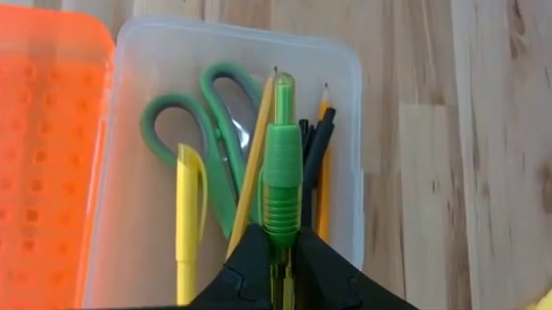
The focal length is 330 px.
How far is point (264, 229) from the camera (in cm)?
10.0
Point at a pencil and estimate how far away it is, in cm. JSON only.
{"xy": [323, 191], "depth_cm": 19.8}
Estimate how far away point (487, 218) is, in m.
0.219
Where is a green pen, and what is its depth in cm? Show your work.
Location: (282, 154)
Edges: (262, 220), (299, 221)
Apparent size = √((299 − 262)² + (221 − 220)²) = 37 px
Physical size ≈ 1.1 cm
Distance = focal length × physical size / apparent size = 330 × 1.1 / 37 = 9.8 cm
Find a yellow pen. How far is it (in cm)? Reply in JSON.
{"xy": [191, 169], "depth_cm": 18.0}
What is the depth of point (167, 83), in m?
0.196
